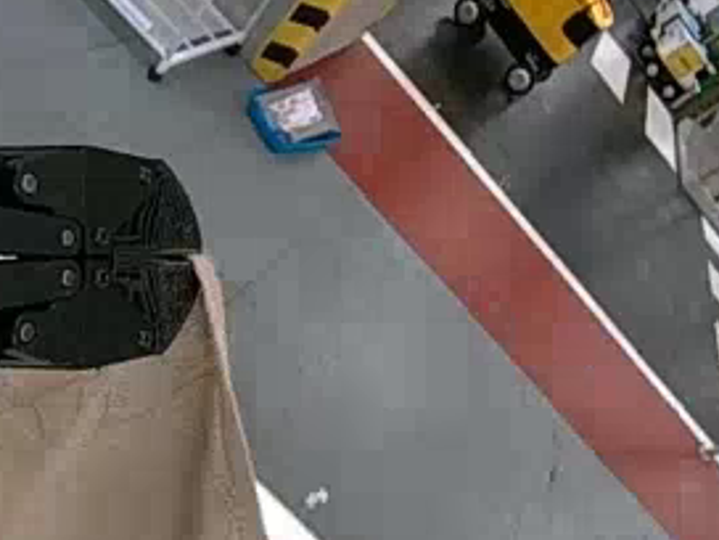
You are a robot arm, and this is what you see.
> Measure the spot at (577, 152) to the spot at (678, 525), straight line.
[A] 1.6 m [B] 2.5 m
B
> The spot at (630, 538) is how far from the spot at (344, 324)?
[A] 0.9 m [B] 2.4 m [C] 1.5 m [D] 3.9 m
C
> From this vantage point, how far off is the spot at (609, 496)?
[A] 2.2 m [B] 1.0 m [C] 1.5 m
A
